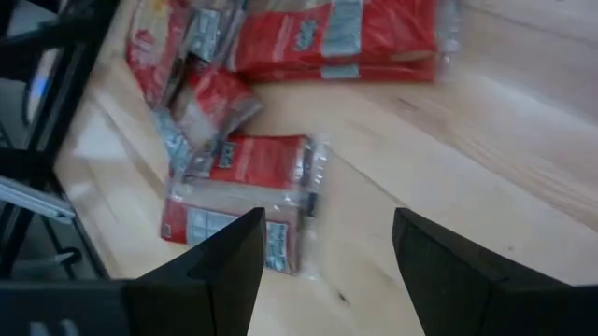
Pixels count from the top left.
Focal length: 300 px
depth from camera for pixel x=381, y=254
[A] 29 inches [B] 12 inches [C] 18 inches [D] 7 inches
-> D
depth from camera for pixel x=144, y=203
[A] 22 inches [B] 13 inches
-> B
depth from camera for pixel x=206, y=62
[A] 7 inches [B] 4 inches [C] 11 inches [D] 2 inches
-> C
